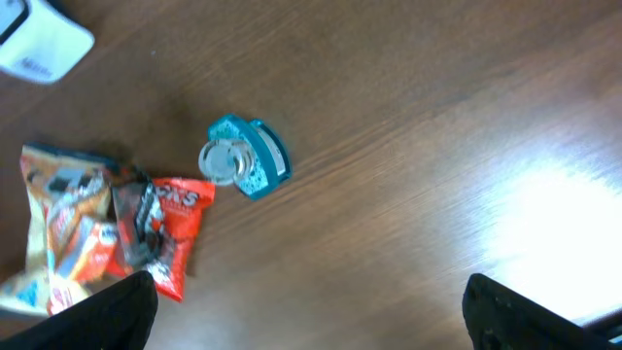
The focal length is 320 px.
**Question:** Range to point (257, 51)? Give it in millimeters. Number only.
**Answer:** 376

**Question:** Compute the depth of point (140, 317) in camera coordinates. Give it in millimeters. Number only.
**Answer:** 87

**Question:** what is distance of point (431, 179) to the camera
Give it in millimeters. Number only.
**Answer:** 374

**Question:** Work out how far point (431, 179) is from point (247, 47). Give it in millimeters. Number only.
**Answer:** 271

**Question:** Compared with point (16, 318), is point (503, 182) closer to the camera?
**Answer:** yes

